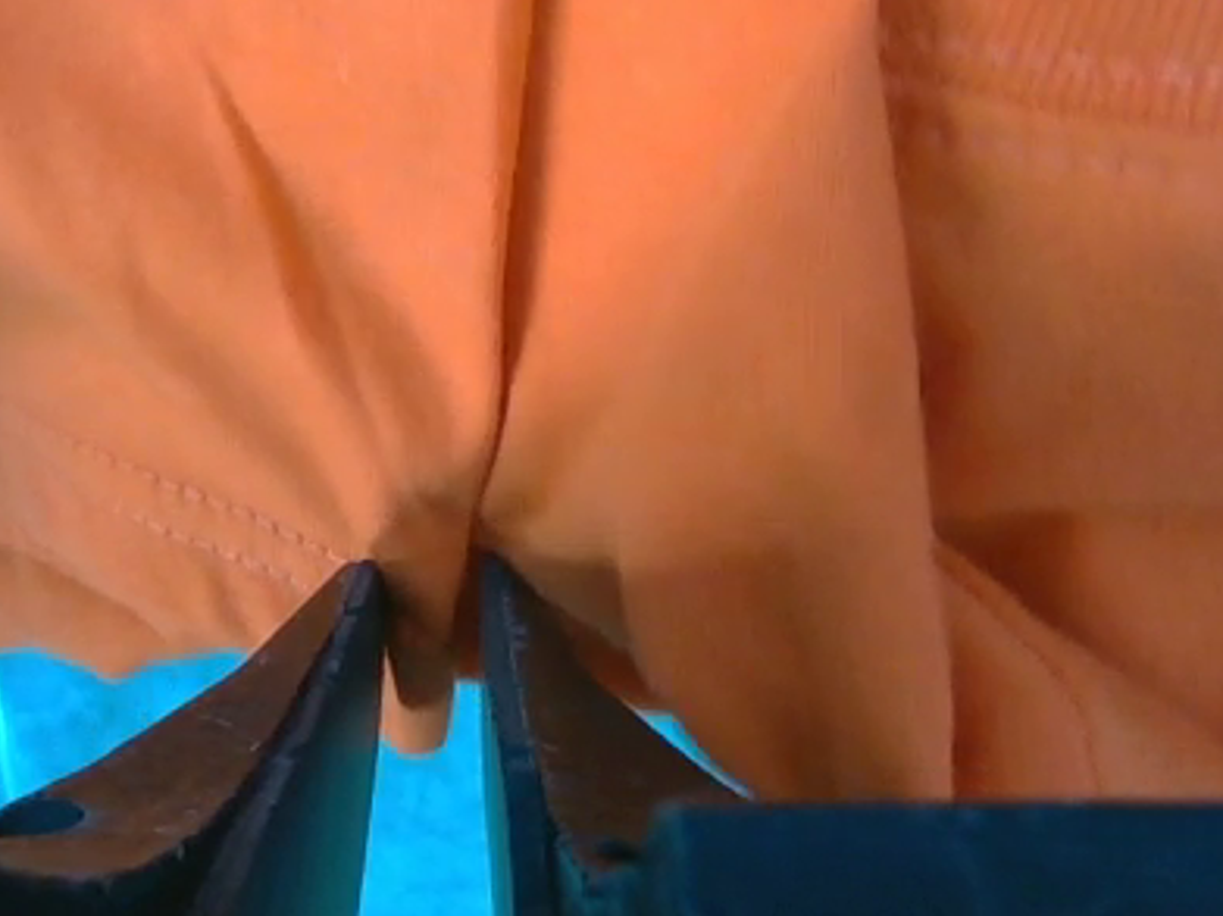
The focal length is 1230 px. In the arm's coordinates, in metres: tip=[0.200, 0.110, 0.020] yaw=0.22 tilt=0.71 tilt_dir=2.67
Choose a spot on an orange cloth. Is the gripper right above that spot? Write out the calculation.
Orange cloth: at (799, 173)
Where the gripper would land: (428, 592)
Gap right in the image ≈ 0.041 m
Gap up in the image ≈ 0.056 m
Image right, in the arm's axes = (cos(yaw), sin(yaw)) = (cos(0.22), sin(0.22)) = (0.976, 0.218)
Image up, in the arm's axes = (-sin(yaw), cos(yaw)) = (-0.218, 0.976)
Move = gap right · image right + gap up · image up = 0.041 · (0.976, 0.218) + 0.056 · (-0.218, 0.976) = (0.028, 0.064) m
Goal = tip + move = (0.200, 0.110) + (0.028, 0.064) = (0.228, 0.174) m
Length of the move = √(0.028² + 0.064²) = 0.070 m
Lined up (within 0.02 m)? 0.070 ≥ 0.02, so no
